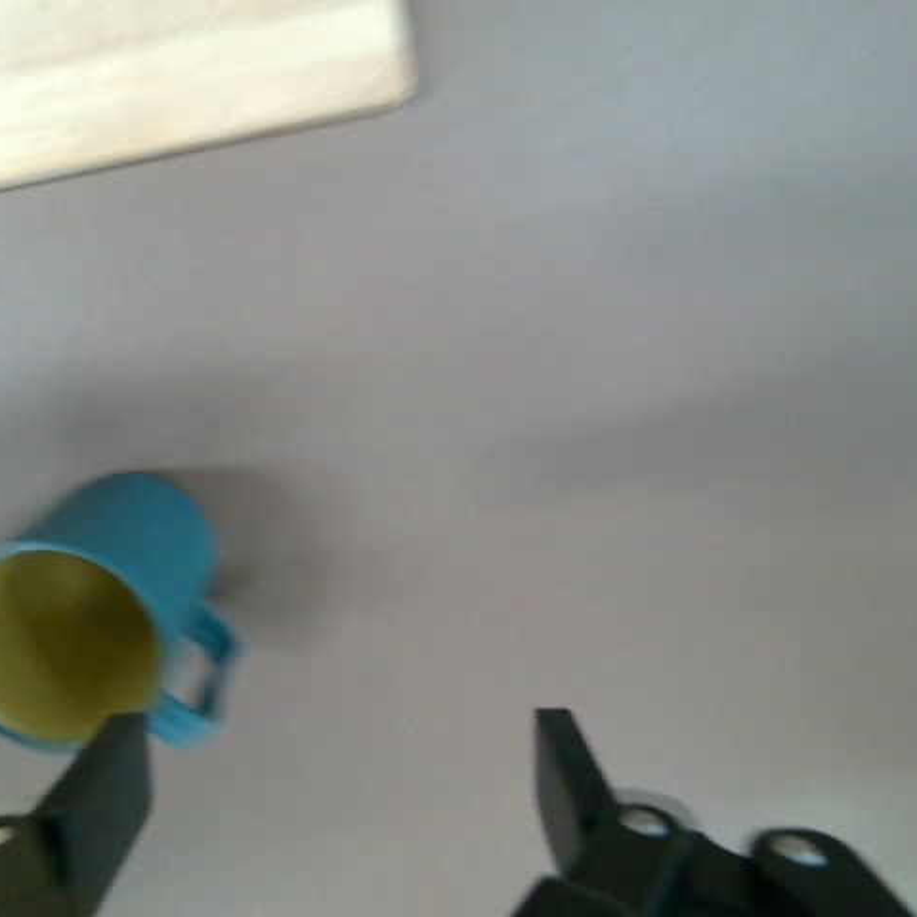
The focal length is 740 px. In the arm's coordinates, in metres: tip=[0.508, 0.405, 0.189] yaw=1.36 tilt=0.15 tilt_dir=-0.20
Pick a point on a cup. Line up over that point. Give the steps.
Cup: pixel (67, 629)
Going straight down, the gripper lands at: (363, 485)
Error right in the image ~ -0.123 m
Error up in the image ~ -0.047 m
Image right, in the arm's axes = (cos(yaw), sin(yaw)) = (cos(1.36), sin(1.36)) = (0.209, 0.978)
Image up, in the arm's axes = (-sin(yaw), cos(yaw)) = (-0.978, 0.209)
Move = error right * image right + error up * image up = -0.123 * (0.209, 0.978) + (-0.047) * (-0.978, 0.209) = (0.020, -0.130) m
New position = tip + move = (0.508, 0.405) + (0.020, -0.130) = (0.528, 0.275) m
Length of the move = sqrt(0.020**2 + (-0.130)**2) = 0.132 m
Lined up to begin with (within 0.02 m)? 0.132 >= 0.02, so no
